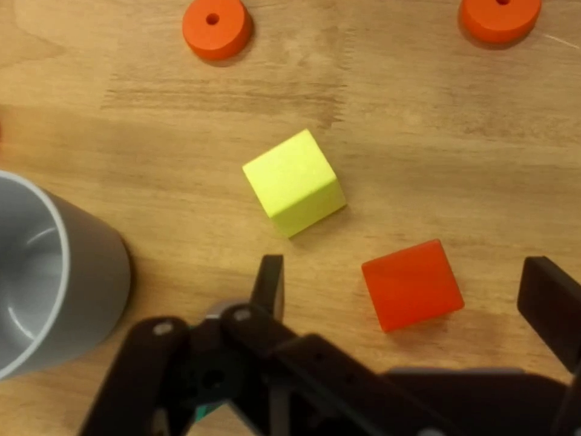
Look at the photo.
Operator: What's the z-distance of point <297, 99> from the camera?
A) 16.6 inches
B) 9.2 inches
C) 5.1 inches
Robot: B) 9.2 inches
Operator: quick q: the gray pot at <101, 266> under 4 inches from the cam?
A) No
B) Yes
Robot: A) No
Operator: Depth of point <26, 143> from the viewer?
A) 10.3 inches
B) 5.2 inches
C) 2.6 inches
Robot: A) 10.3 inches
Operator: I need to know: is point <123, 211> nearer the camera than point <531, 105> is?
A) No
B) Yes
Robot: A) No
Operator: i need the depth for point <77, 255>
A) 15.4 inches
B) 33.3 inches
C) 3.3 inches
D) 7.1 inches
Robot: D) 7.1 inches
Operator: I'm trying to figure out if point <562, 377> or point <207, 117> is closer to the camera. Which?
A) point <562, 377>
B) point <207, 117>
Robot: A) point <562, 377>
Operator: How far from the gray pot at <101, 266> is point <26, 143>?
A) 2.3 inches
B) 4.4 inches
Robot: B) 4.4 inches
